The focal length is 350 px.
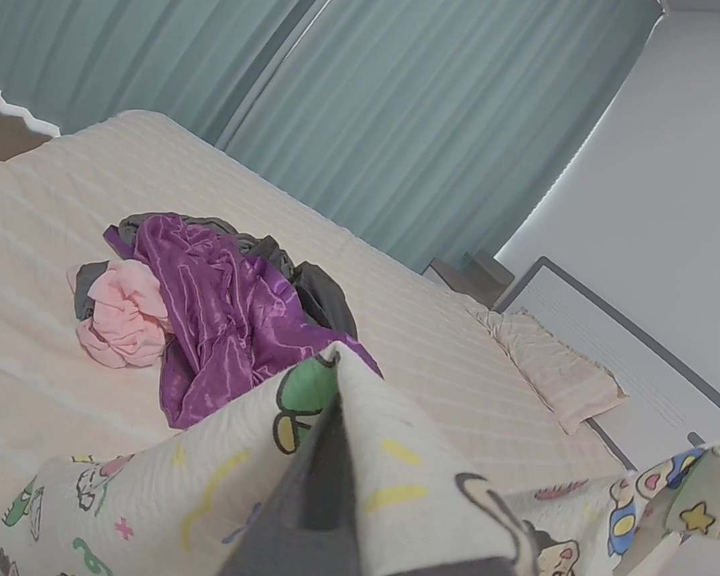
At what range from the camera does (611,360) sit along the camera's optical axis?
133.7 centimetres

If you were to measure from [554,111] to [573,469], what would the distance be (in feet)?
5.964

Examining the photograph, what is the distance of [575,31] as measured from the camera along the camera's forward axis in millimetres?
1405

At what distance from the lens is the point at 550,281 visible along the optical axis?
5.736 ft

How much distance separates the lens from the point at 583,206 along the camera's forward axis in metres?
1.739

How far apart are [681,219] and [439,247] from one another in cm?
129.4

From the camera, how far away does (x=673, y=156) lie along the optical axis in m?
1.324

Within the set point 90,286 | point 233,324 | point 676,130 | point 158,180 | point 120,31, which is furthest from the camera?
point 676,130

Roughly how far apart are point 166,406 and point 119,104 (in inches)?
56.95

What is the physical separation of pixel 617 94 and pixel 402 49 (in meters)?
1.572

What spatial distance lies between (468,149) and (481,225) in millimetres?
518

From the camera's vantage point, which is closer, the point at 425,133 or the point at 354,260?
the point at 354,260

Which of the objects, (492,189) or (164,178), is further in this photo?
(492,189)

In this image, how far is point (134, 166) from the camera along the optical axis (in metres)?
0.646

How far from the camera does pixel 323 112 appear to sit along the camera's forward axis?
4.546 ft

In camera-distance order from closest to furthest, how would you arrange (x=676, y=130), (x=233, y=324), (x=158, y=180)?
(x=233, y=324)
(x=158, y=180)
(x=676, y=130)

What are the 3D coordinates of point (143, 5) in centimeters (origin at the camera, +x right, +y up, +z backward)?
(-88.7, 107.4, -93.9)

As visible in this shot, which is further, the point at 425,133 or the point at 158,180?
the point at 425,133

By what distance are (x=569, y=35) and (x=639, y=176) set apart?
0.892 meters

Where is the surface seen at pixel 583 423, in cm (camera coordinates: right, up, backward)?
(91.8, -60.3, -128.4)

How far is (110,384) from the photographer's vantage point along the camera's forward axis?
0.305 metres

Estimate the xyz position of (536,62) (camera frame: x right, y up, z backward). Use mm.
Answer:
(969, 1169, -1469)

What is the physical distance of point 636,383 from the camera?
1214 millimetres
